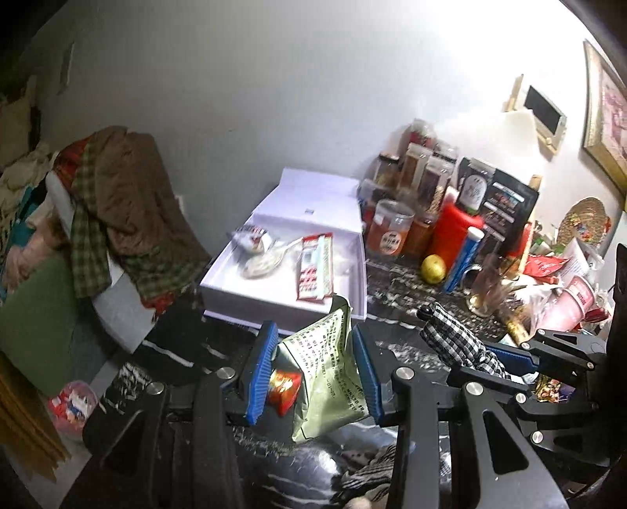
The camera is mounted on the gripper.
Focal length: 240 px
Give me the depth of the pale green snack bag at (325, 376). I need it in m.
0.099 metres
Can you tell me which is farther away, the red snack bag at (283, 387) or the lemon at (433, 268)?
The lemon
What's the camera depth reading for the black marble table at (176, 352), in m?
0.264 metres
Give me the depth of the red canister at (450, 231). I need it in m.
0.438 metres
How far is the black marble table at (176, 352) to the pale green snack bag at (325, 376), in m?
0.256 metres
